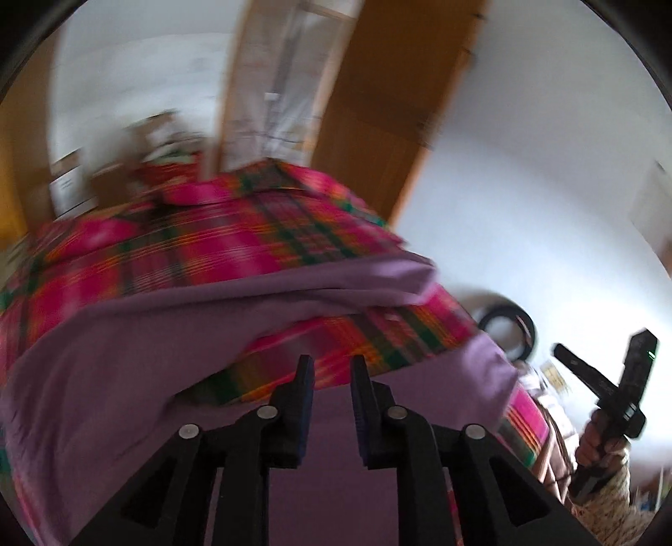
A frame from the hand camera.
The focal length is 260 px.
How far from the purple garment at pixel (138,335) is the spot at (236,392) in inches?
Approx. 5.0 in.

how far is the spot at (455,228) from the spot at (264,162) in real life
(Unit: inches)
Approx. 48.9 in.

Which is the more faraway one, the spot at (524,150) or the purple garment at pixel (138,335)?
The spot at (524,150).

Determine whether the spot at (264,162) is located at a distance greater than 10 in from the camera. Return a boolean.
True

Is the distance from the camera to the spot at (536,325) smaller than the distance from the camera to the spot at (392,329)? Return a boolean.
False

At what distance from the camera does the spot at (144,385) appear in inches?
Approx. 7.4 in.

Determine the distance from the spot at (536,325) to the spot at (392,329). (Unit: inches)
Approx. 50.5 in.

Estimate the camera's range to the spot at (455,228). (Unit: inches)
Approx. 53.2 in.

